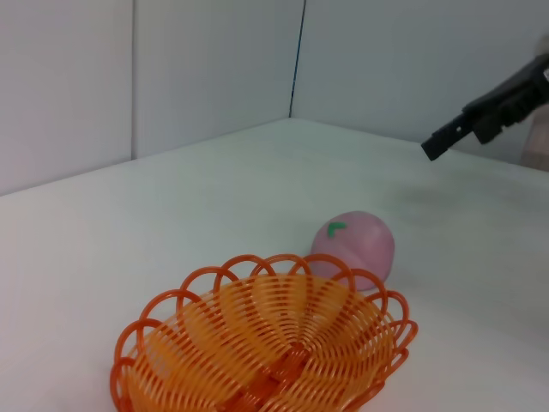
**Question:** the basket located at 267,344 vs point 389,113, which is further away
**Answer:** Point 389,113 is the farther one.

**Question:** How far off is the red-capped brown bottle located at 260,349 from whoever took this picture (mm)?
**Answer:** I don't see any red-capped brown bottle in this image.

